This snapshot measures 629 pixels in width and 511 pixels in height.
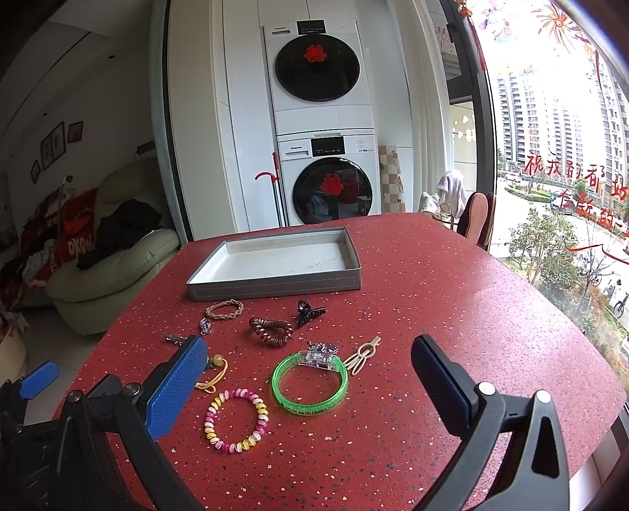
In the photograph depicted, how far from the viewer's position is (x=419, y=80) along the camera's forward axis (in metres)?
0.94

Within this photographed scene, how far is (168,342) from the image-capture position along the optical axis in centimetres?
29.7

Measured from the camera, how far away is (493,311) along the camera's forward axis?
26.5 cm

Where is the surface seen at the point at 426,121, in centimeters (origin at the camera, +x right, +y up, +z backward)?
(66.0, 81.8, -104.8)

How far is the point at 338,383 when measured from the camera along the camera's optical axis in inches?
8.73

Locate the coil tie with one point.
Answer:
(271, 331)

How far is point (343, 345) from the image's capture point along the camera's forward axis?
270 mm

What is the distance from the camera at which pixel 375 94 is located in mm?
1275

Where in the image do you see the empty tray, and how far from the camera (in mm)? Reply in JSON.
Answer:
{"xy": [275, 281], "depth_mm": 364}

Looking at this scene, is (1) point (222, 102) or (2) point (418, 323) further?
(1) point (222, 102)

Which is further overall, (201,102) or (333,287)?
(201,102)

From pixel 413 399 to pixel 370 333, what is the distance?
10.5 cm

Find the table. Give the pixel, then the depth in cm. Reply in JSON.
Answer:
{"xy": [433, 275], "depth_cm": 37.6}

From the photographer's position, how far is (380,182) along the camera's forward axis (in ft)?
4.77

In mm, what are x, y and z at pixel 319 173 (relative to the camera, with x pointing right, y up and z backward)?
(66, 570, -1376)

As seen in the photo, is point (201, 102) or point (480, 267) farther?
point (201, 102)

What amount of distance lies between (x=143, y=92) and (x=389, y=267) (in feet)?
8.23

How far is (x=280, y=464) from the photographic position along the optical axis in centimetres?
14.8

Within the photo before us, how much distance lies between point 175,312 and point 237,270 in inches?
6.19

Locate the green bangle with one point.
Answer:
[311,383]

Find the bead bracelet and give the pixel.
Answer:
(237, 421)

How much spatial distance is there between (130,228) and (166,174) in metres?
0.39
